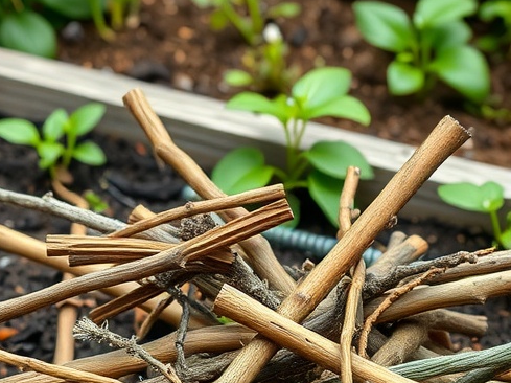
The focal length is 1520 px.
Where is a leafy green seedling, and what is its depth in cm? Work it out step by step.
Location: (300, 160)
Opposite edges: (245, 190), (349, 72)
Size in the image = sqrt((349 - 245)**2 + (190 - 72)**2) = 157 px
Physical size ~ 12.1 cm
Depth = focal length * physical size / size in the image = 1520 * 12.1 / 157 = 117.1 cm
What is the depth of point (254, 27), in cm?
143.3
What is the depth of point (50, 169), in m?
1.257
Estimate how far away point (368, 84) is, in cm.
140.4
